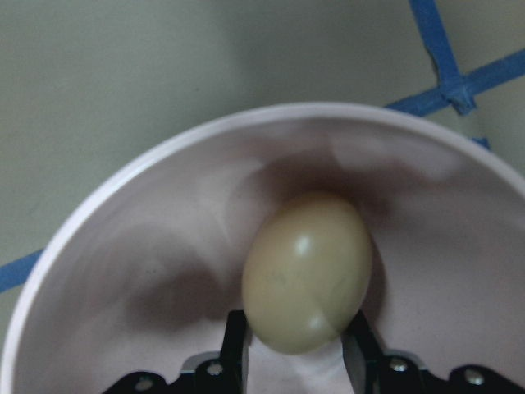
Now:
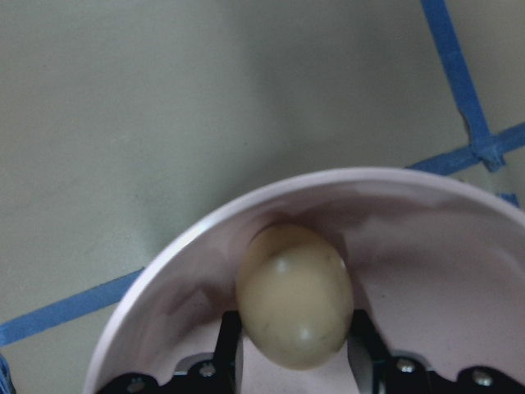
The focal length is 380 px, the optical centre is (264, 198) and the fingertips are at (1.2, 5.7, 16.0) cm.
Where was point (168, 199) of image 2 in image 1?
[115, 151]
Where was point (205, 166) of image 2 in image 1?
[153, 115]
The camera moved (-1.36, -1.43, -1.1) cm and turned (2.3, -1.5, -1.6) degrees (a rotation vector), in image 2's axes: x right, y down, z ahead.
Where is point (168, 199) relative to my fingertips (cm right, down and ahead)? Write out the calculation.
Same point in image 1: (115, 151)
Lens distortion: small
Without the rotation = (115, 151) rotated by (-2.3, 1.5, 1.6) degrees = (128, 163)
Disparity in x = 128 - 168 = -40 px
Pixels from centre = 128 - 264 = -136 px
Depth = (focal length · move right - pixels from centre · move ahead) / disparity = (380 · (-1.36) - (-136) · (-1.1)) / (-40) = (-516.8 - 149.6) / (-40) = -666.4 / (-40) = 16.7 cm
Right of the camera = (x - centre x) · depth / focal length = (168 - 264) · 16.7 / 380 = -4.2 cm
Down from the camera = (y - centre y) · depth / focal length = (199 - 198) · 16.7 / 380 = 0.0 cm
Offset = (right, down, depth) - fingertips = (-4.2, 0.0, 16.7) - (1.2, 5.7, 16.0) = (-5.4, -5.7, 0.7) cm
Would the fingertips close on that exact spot? no
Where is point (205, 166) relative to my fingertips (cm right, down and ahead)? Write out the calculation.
Same point in image 1: (153, 115)
Lens distortion: small
Without the rotation = (153, 115) rotated by (-2.3, 1.5, 1.6) degrees = (167, 129)
Disparity in x = 167 - 205 = -38 px
Pixels from centre = 167 - 264 = -97 px
Depth = (focal length · move right - pixels from centre · move ahead) / disparity = (380 · (-1.36) - (-97) · (-1.1)) / (-38) = (-516.8 - 106.7) / (-38) = -623.5 / (-38) = 16.4 cm
Right of the camera = (x - centre x) · depth / focal length = (205 - 264) · 16.4 / 380 = -2.5 cm
Down from the camera = (y - centre y) · depth / focal length = (166 - 198) · 16.4 / 380 = -1.4 cm
Offset = (right, down, depth) - fingertips = (-2.5, -1.4, 16.4) - (1.2, 5.7, 16.0) = (-3.7, -7.1, 0.4) cm
Would the fingertips close on that exact spot? no
